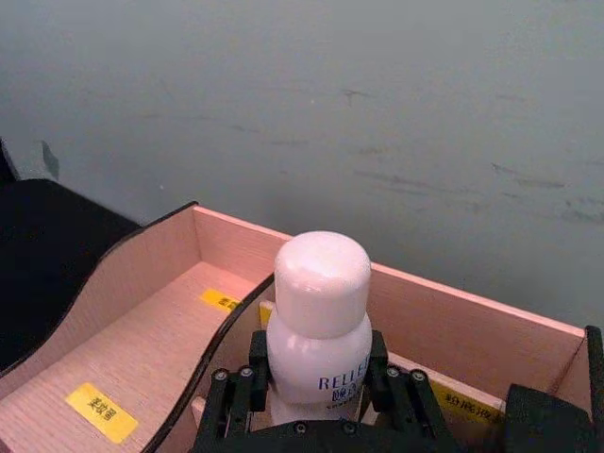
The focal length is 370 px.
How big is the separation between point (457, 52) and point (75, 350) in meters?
0.30

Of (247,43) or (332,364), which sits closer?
(332,364)

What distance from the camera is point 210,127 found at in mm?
377

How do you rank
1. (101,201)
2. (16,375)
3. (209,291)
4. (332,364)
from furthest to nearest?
1. (101,201)
2. (209,291)
3. (16,375)
4. (332,364)

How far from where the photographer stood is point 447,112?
0.24 meters

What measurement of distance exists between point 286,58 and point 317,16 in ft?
0.14

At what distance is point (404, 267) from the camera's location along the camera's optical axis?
311 mm

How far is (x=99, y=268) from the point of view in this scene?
245mm

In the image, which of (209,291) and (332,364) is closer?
(332,364)

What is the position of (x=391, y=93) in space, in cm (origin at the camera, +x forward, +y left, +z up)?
(25.2, -6.2, 9.1)

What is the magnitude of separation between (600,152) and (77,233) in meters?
0.59

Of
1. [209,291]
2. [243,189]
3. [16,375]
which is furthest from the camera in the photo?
[243,189]

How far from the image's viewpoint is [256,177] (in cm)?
36.9

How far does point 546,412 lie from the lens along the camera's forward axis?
0.438 ft

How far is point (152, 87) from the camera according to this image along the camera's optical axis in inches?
15.88

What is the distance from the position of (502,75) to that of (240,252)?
8.33 inches

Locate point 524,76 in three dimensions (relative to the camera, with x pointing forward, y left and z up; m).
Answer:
(0.204, -0.124, 0.083)

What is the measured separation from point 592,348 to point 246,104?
29.6 centimetres

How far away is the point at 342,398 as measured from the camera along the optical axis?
13.8cm

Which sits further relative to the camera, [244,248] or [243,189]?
[243,189]

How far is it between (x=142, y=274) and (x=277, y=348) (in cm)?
18.1

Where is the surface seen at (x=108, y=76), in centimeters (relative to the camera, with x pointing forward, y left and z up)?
(44.5, 23.1, 18.1)

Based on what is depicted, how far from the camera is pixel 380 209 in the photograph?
0.981 ft
